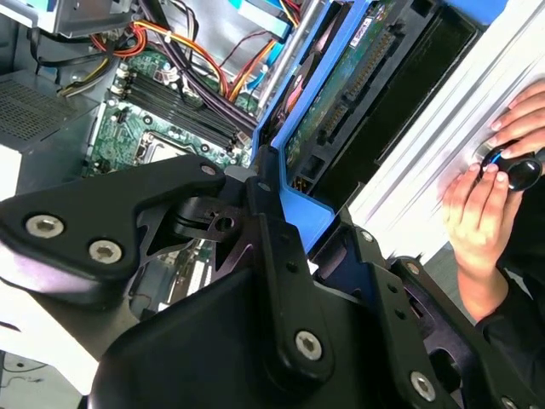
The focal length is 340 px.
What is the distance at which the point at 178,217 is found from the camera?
0.337 ft

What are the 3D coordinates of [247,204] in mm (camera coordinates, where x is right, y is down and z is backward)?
(-8, 1, -109)

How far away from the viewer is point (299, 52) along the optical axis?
0.23 meters

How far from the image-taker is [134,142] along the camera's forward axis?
418mm

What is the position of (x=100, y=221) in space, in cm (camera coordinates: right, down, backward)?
(-3.7, 0.4, -7.2)

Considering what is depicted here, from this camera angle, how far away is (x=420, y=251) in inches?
20.95

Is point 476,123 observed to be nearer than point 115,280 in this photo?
No

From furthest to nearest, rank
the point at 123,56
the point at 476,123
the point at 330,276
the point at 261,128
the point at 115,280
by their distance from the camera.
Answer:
the point at 476,123, the point at 123,56, the point at 261,128, the point at 330,276, the point at 115,280

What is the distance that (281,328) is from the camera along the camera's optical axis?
0.214 feet

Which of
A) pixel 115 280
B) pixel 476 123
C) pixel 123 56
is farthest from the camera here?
pixel 476 123

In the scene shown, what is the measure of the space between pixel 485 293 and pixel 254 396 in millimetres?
652

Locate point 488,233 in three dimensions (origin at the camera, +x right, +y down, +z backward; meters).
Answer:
(0.276, 0.039, -0.425)

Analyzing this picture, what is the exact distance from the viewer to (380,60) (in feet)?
0.38

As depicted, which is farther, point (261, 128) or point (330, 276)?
point (261, 128)

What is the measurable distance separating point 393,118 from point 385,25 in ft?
0.10

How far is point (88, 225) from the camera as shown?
70 millimetres

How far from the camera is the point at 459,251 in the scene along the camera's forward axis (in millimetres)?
497

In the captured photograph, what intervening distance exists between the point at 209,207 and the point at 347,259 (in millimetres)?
51

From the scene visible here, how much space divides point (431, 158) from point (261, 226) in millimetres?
423

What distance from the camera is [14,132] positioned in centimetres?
28.8

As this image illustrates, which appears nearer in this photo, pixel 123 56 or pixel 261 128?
pixel 261 128

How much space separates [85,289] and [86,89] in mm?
406

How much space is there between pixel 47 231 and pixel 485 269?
575mm
